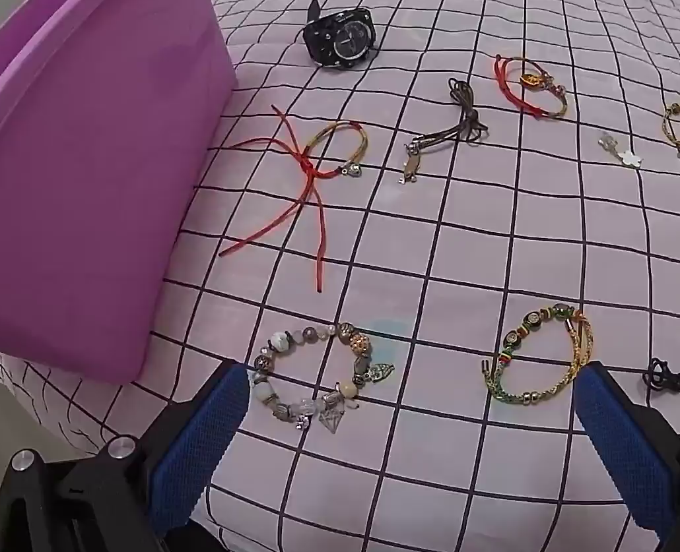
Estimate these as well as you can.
Please tell me whether pixel (224, 177) or pixel (313, 471) is farther from the camera. -> pixel (224, 177)
Please tell me whether pixel (618, 307) or pixel (204, 61) is farther from the camera. -> pixel (204, 61)
Please tell me whether pixel (574, 113) or pixel (119, 173) is farther from the camera. -> pixel (574, 113)
Pixel (285, 401) — depth, in centimeters? Just the number. -> 22.0
Tell me the distance between pixel (313, 471) and pixel (224, 177). Give it in centimeters. Just the number. -> 21.6
